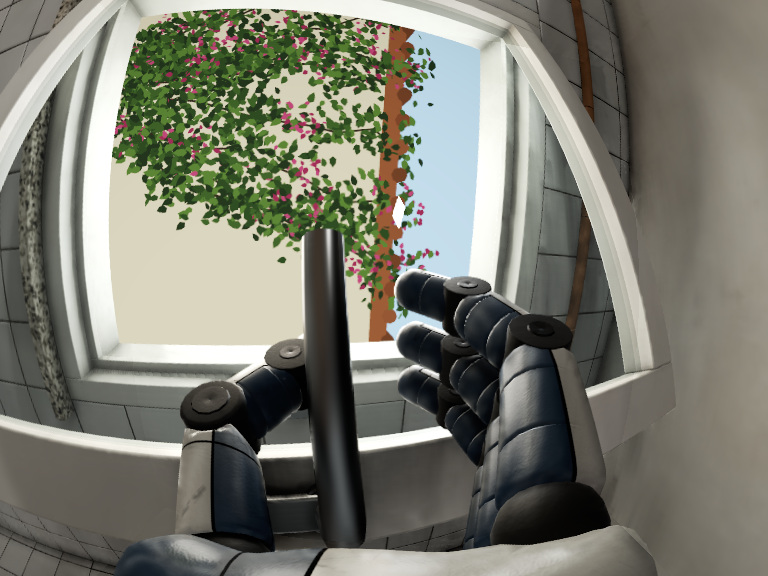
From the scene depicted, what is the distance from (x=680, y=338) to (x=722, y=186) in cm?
27.7

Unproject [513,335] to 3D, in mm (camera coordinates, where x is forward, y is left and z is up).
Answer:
(74, -32, -12)

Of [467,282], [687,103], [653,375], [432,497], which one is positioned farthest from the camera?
[687,103]

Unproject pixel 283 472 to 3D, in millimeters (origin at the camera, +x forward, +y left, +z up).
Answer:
(114, 41, -75)

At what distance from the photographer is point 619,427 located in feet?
0.566

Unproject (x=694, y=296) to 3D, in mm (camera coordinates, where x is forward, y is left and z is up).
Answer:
(379, -536, -15)

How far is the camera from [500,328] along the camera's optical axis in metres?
0.082

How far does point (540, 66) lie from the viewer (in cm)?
30.7

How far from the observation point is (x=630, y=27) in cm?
39.0

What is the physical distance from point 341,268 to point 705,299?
0.614m

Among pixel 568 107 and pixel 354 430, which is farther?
pixel 568 107

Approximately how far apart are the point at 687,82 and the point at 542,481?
0.724 metres

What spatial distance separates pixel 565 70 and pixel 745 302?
0.487 metres

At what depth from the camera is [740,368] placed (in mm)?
278

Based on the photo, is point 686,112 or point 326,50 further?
point 326,50

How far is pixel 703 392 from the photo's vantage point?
342mm

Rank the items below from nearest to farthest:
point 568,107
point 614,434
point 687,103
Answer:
point 614,434
point 568,107
point 687,103

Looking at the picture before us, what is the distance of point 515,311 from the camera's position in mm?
85

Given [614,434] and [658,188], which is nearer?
[614,434]

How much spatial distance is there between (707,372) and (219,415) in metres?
0.659

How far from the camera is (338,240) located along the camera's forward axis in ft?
0.330

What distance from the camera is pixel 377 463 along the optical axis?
12.6 centimetres

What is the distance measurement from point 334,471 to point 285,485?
5.3 cm
